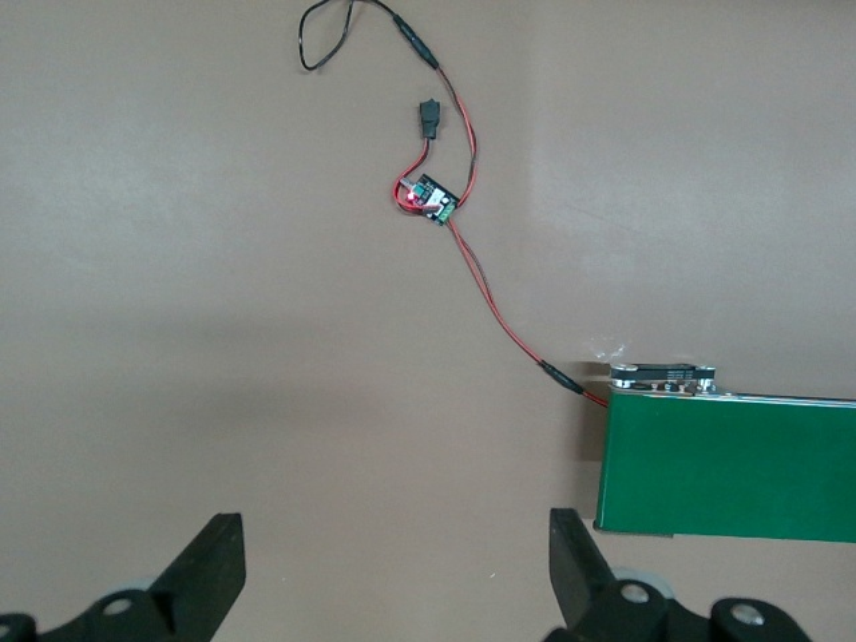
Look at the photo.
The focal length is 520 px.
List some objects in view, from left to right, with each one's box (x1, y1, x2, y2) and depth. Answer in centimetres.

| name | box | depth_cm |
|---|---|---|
| small green circuit board | [411, 174, 459, 226] | 55.7 |
| green battery pack | [595, 364, 856, 543] | 53.5 |

